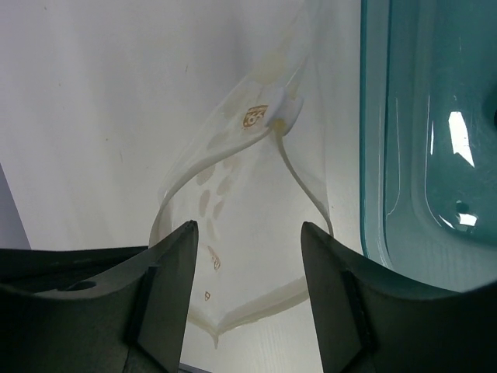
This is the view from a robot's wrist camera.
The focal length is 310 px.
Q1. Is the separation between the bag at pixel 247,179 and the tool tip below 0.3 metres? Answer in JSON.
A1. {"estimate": true}

